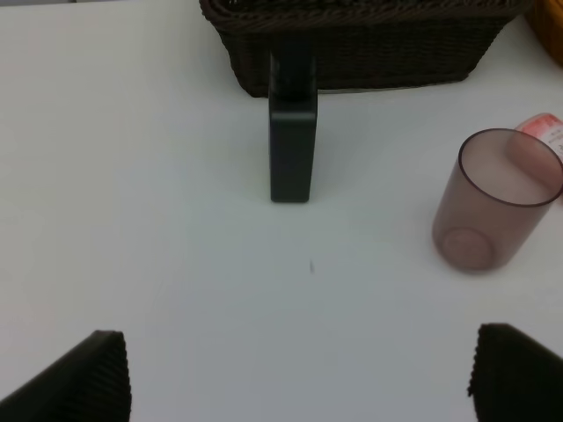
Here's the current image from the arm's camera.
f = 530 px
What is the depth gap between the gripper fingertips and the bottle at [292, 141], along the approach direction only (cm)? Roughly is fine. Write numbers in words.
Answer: Twenty-seven centimetres
